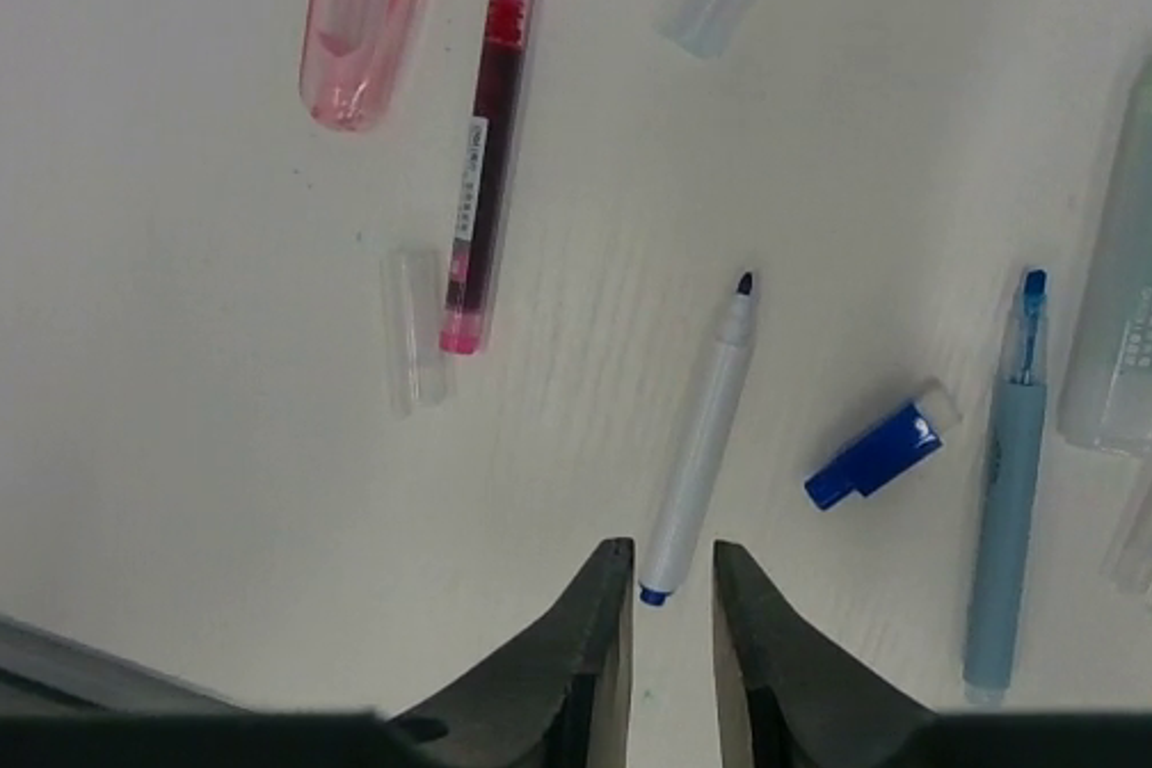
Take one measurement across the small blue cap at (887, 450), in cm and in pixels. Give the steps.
Physical size ~ 3.3 cm
Edge pixels: (813, 502), (928, 423)
Apparent size = sqrt((928 - 813)**2 + (502 - 423)**2) = 140 px
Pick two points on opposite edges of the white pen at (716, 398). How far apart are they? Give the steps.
Physical size ~ 8.8 cm
Edge pixels: (654, 604), (753, 280)
Apparent size = sqrt((753 - 654)**2 + (604 - 280)**2) = 339 px
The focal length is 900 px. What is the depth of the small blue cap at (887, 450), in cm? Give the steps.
Distance = focal length * physical size / apparent size = 900 * 3.3 / 140 = 21.2 cm
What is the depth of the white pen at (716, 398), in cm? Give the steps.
Distance = focal length * physical size / apparent size = 900 * 8.8 / 339 = 23.4 cm
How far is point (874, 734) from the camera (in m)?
0.072
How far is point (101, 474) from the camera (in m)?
0.268
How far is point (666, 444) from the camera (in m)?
0.231
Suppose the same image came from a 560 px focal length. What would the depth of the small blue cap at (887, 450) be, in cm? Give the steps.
Distance = focal length * physical size / apparent size = 560 * 3.3 / 140 = 13.2 cm
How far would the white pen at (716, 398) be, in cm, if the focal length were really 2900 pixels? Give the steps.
Distance = focal length * physical size / apparent size = 2900 * 8.8 / 339 = 75.3 cm
